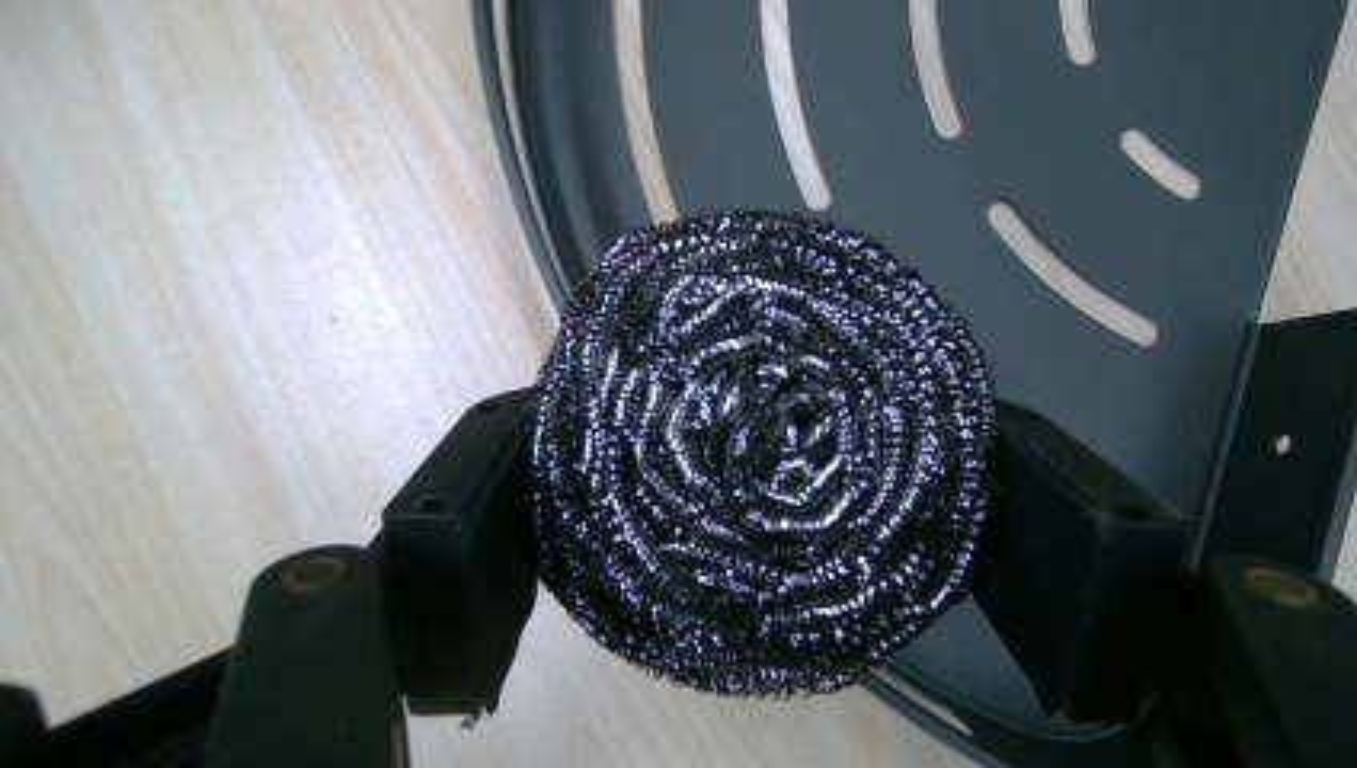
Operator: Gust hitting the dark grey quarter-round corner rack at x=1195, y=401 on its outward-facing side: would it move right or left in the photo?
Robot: left
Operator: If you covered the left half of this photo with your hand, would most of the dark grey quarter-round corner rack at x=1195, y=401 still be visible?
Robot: yes
